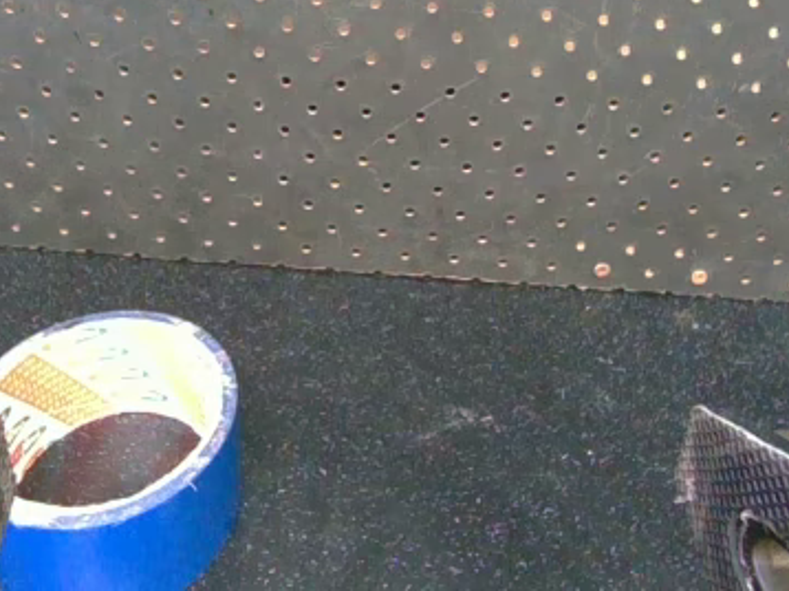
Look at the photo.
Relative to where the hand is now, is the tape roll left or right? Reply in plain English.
Hmm, left.

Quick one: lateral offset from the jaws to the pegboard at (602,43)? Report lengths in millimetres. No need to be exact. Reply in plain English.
Approximately 112 millimetres to the right.

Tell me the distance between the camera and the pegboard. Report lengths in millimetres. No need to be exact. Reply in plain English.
Depth: 329 millimetres.

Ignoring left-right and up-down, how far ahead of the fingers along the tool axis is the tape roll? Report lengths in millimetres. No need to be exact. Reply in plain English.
141 millimetres in the pointing direction.

